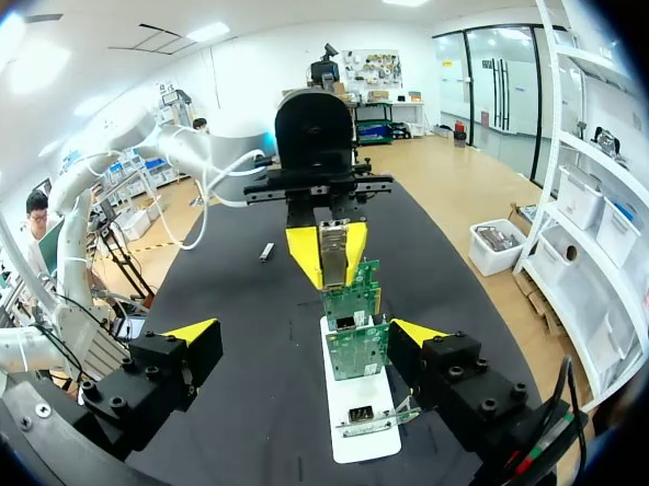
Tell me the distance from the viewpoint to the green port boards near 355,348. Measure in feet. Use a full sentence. Measured from the camera, the green port boards near 355,348 is 0.6 feet away.
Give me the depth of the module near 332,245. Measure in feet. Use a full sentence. The module near 332,245 has a depth from the camera of 0.4 feet.
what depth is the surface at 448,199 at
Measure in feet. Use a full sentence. The camera is separated from the surface at 448,199 by 6.4 feet.
